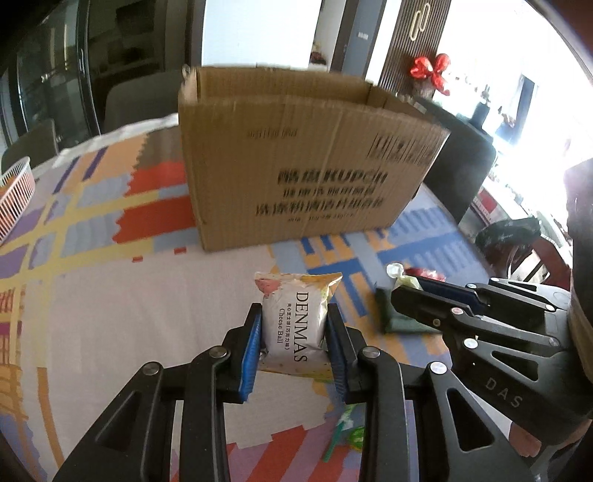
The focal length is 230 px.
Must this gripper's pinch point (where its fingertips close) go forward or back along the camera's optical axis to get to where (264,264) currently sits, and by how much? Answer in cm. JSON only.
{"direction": "forward", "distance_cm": 9.0}

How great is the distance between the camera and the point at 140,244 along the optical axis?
0.691 ft

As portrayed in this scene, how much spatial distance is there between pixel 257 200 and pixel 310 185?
0.146ft

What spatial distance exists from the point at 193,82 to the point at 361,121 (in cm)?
16.0

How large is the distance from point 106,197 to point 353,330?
35.8cm

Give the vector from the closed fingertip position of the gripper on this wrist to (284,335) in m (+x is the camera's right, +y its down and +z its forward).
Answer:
(-0.004, 0.005, -0.027)

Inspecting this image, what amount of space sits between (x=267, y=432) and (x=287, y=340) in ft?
0.328

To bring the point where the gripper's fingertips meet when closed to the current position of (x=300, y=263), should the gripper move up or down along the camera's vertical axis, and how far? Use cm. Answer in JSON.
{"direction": "up", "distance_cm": 2.3}

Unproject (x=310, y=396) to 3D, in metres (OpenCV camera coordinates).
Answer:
(0.013, 0.114, 0.154)

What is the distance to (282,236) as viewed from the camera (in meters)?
0.229

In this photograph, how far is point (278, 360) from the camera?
0.101 m

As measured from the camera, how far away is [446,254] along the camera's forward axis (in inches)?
10.69

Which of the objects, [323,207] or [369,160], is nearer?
[369,160]

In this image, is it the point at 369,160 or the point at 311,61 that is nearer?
the point at 369,160

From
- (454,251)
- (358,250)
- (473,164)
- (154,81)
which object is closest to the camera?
(358,250)

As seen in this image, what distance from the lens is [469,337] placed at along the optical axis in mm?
79

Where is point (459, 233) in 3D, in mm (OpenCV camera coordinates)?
(278, -32, 307)

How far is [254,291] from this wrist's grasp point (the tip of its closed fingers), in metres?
0.080

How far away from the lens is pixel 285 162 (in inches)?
6.00

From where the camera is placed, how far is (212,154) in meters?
0.131

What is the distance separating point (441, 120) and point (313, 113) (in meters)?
0.718

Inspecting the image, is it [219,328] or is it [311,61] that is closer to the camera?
[219,328]

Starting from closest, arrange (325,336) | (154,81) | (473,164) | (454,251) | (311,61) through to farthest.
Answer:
(325,336) < (454,251) < (154,81) < (473,164) < (311,61)

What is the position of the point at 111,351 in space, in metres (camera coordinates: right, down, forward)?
(-0.163, 0.089, 0.140)

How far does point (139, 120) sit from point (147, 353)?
0.638m

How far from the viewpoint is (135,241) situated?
21.1cm

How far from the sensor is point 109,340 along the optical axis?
0.145m
